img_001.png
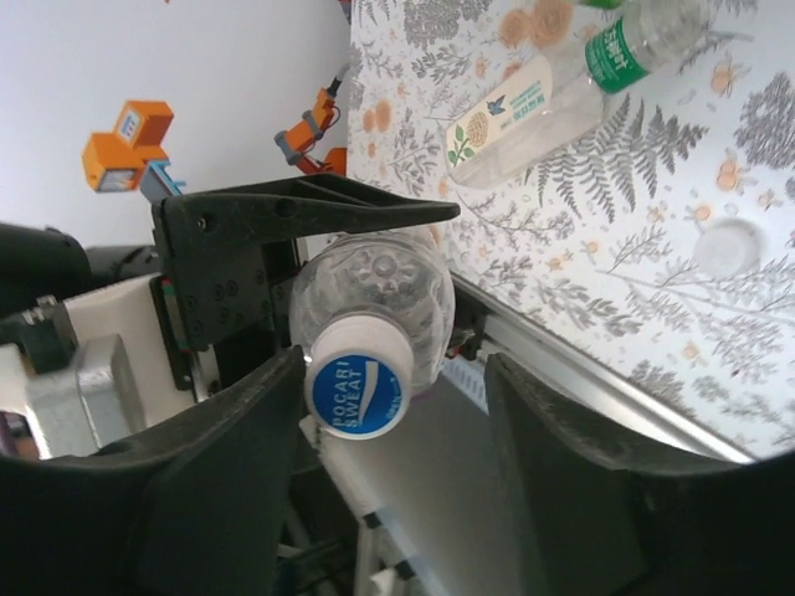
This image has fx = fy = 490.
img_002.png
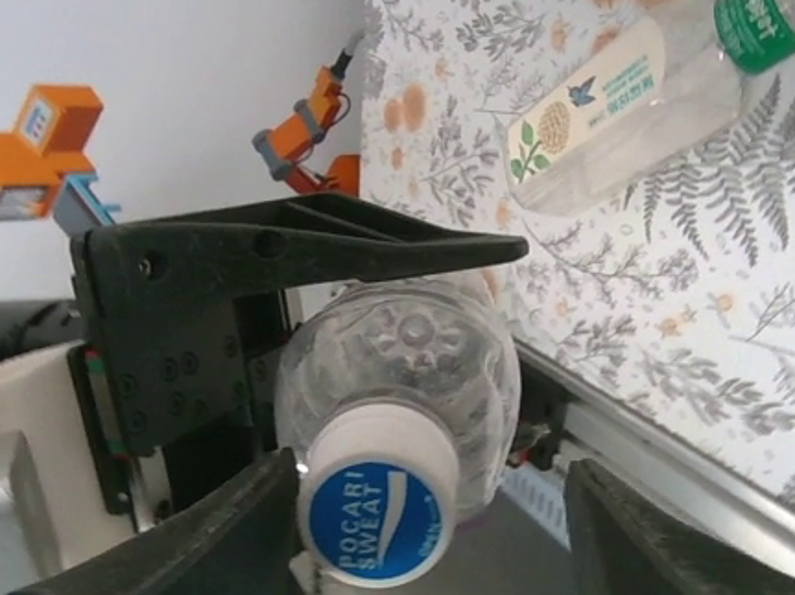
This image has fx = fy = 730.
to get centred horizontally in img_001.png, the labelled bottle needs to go left.
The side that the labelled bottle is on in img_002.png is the right.
